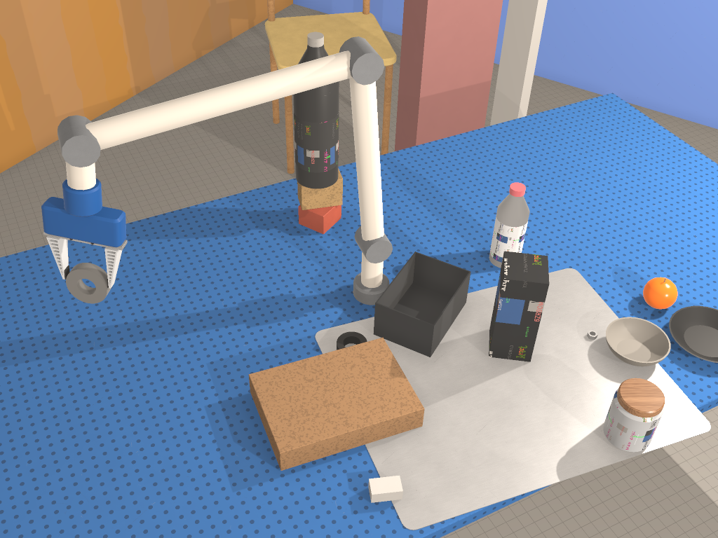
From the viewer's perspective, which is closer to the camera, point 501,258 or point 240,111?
point 501,258

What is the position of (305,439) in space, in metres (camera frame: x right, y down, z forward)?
(-0.084, 0.266, 1.276)

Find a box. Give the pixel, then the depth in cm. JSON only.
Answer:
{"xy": [334, 402], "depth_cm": 133.3}

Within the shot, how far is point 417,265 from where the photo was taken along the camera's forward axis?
158.9cm

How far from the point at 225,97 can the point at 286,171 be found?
6.667 ft

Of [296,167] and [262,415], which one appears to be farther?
[296,167]

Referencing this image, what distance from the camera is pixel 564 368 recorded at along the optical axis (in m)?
1.47

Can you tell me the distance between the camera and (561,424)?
4.497 ft

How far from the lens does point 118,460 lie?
4.250 feet

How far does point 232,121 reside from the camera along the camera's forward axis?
11.472 feet

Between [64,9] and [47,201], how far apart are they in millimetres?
2191

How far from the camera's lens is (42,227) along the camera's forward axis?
292.4 cm

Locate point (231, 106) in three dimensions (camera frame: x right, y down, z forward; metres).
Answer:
(-0.189, -0.240, 1.209)

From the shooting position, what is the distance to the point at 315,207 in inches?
67.79

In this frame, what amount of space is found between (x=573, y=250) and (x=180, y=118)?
2.965 ft

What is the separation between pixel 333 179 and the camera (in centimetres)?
166.7

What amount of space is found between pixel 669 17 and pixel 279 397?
9.191 feet

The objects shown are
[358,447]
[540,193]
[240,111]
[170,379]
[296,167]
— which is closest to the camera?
[358,447]
